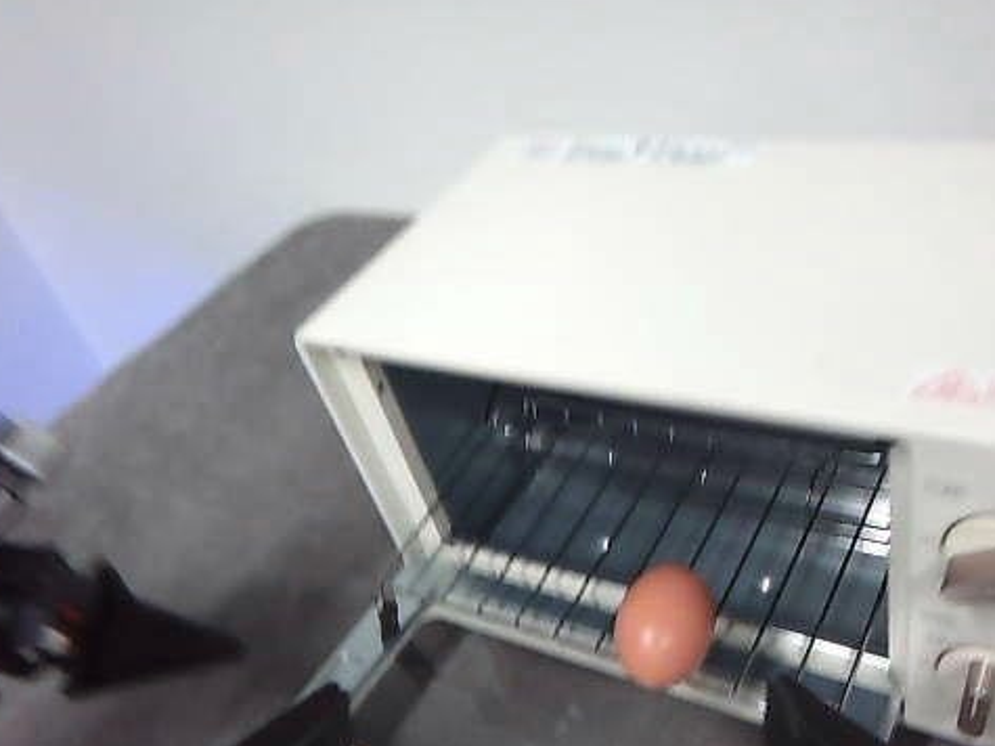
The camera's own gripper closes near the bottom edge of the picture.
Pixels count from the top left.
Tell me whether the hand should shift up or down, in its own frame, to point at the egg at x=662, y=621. down
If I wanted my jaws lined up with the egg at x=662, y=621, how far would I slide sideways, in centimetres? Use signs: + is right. 4.8
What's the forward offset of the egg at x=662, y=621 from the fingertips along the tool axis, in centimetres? 27.0
